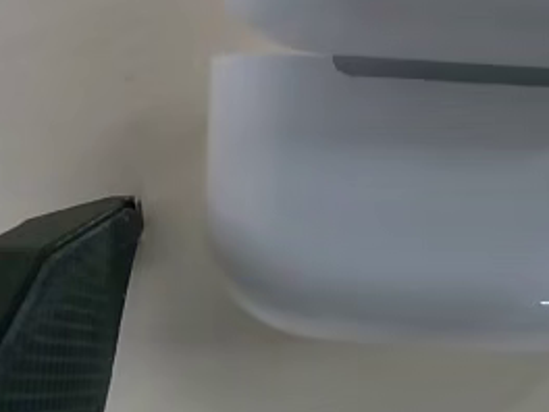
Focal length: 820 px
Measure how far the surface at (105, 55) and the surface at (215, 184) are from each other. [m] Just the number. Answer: 0.027
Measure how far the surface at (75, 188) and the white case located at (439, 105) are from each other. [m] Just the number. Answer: 0.047
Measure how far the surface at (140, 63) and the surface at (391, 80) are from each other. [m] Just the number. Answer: 0.034
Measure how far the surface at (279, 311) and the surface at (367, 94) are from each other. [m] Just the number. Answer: 0.023
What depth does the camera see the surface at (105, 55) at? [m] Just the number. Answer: 0.100
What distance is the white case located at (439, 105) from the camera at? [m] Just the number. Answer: 0.078
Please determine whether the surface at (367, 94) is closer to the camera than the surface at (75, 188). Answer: Yes
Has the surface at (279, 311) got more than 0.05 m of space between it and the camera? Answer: Yes
